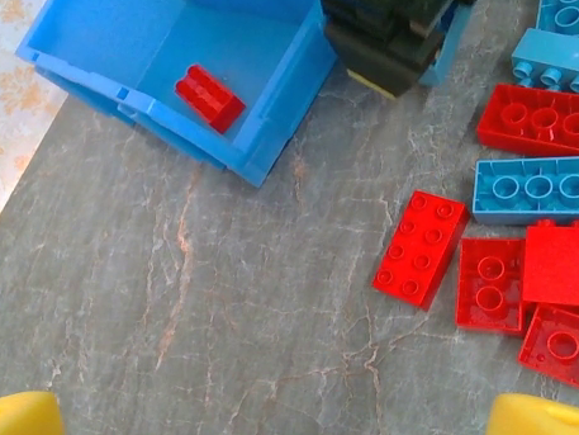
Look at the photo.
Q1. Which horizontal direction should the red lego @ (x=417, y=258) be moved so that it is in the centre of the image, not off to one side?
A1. left

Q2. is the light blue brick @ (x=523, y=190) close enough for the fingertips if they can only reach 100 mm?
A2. Nope

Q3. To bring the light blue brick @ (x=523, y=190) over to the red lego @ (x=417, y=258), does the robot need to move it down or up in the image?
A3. down

